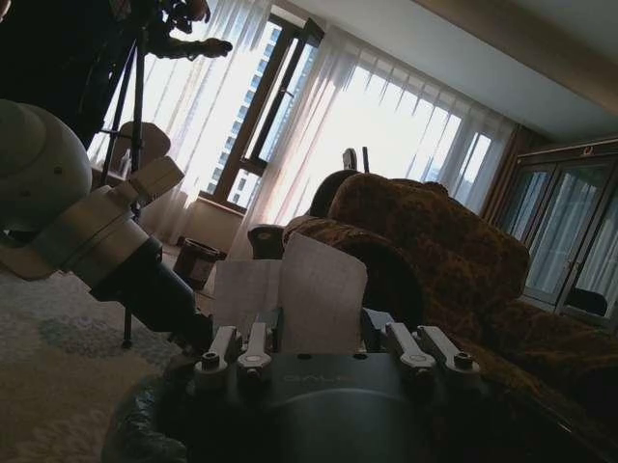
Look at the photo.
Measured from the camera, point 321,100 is 3.5 m away.
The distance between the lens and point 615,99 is 2.8 m.
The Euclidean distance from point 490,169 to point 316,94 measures 1.9 m.
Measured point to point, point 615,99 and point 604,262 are 1.3 m apart.
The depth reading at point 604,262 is 2.5 m.
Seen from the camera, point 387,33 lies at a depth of 3.1 m.
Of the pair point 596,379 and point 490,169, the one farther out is point 490,169.
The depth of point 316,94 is 3.5 m.
